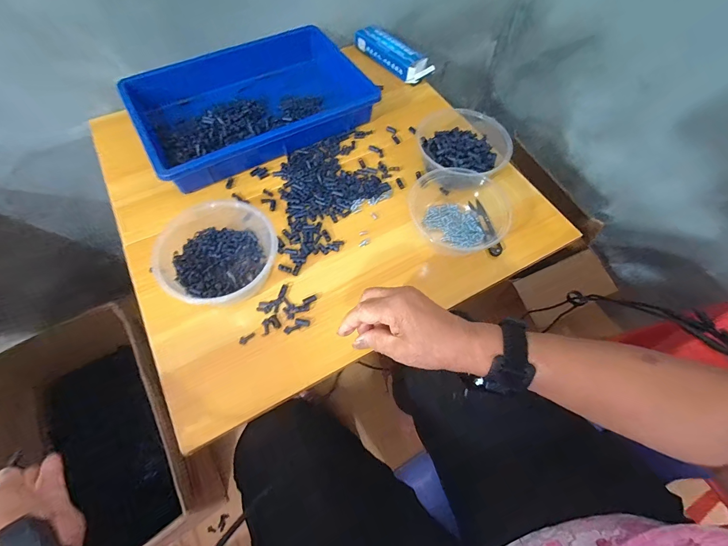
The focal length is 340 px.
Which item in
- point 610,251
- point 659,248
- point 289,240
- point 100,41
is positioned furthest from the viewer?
point 610,251

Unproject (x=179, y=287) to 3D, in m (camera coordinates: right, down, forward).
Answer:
(-0.228, 0.018, 0.424)

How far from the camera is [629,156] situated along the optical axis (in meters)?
0.813

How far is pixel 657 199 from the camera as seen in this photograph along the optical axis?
2.624ft

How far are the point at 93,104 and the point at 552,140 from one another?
104.7 cm

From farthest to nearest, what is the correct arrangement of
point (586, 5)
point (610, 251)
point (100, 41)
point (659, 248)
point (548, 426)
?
point (610, 251) → point (659, 248) → point (586, 5) → point (100, 41) → point (548, 426)

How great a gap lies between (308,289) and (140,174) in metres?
0.391

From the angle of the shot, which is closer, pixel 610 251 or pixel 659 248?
pixel 659 248

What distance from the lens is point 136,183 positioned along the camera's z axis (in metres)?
0.584

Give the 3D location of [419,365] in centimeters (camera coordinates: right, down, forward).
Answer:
(5.2, 8.7, 32.5)

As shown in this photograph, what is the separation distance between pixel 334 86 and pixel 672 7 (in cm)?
61.0

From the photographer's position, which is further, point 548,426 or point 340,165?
point 340,165

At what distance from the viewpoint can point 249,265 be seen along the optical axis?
1.529ft

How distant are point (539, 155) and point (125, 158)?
100.0 cm

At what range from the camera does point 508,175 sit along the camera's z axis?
0.567 metres

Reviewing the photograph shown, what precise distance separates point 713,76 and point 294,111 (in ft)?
2.469

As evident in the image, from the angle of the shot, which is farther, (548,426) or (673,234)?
(673,234)

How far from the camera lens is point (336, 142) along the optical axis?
0.592 m

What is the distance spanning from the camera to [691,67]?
64.0cm

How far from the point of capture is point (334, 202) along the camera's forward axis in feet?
1.717

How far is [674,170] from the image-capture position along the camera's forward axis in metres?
0.756

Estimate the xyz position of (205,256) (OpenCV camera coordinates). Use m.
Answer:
(-0.210, -0.022, 0.456)

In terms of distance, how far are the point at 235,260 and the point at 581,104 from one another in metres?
0.894
